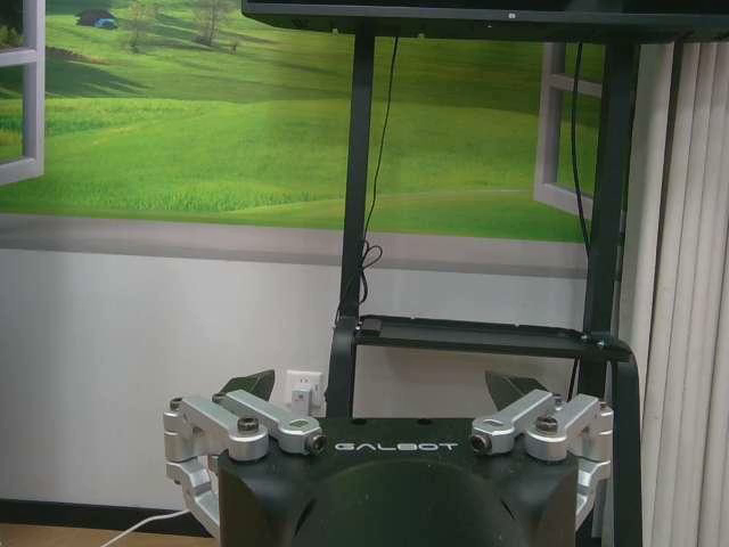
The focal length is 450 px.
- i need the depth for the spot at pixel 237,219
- Its depth is about 41.3 inches.
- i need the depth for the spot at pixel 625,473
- Its depth is about 30.4 inches.
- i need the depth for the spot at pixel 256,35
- Its depth is about 40.2 inches.
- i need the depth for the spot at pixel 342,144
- Its depth is about 40.7 inches.
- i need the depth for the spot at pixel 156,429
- Its depth is about 42.0 inches.
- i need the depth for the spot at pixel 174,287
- Its depth is about 41.9 inches.
